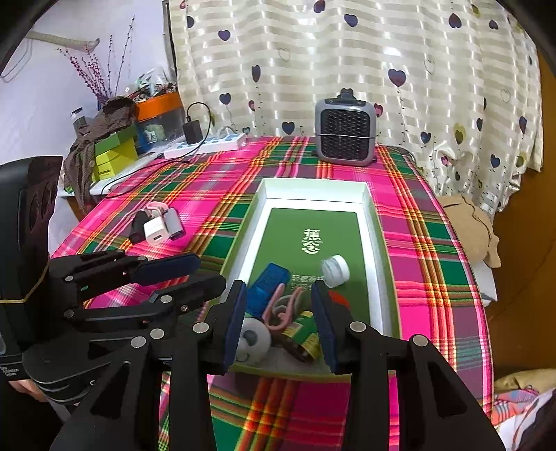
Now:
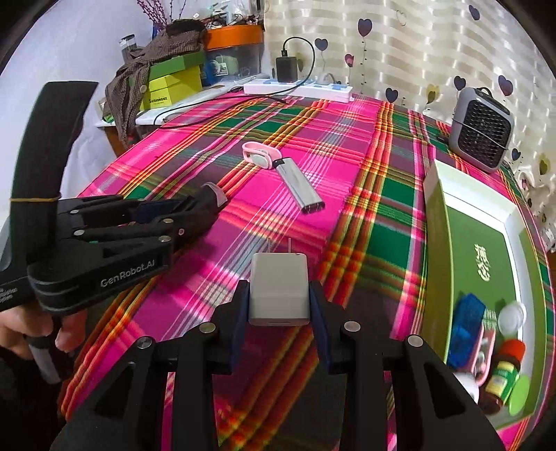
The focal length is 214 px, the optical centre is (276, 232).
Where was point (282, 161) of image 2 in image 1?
[167, 211]
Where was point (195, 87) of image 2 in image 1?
[132, 157]
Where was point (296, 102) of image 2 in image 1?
[198, 160]
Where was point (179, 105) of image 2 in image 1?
[120, 176]
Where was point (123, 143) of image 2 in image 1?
[83, 210]
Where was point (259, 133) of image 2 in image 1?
[163, 193]
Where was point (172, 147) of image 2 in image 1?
[112, 212]
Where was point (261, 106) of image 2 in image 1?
[172, 169]
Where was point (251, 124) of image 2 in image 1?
[161, 187]
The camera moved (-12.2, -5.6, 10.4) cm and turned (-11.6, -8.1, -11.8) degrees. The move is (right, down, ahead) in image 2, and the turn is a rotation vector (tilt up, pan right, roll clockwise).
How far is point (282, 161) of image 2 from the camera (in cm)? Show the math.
Match in image 1: (167, 211)
Lens distortion: too large to triangulate
Estimated depth ≈ 21.7 cm
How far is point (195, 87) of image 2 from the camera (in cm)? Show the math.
Match in image 1: (132, 157)
Lens distortion: too large to triangulate
Estimated depth ≈ 51.5 cm
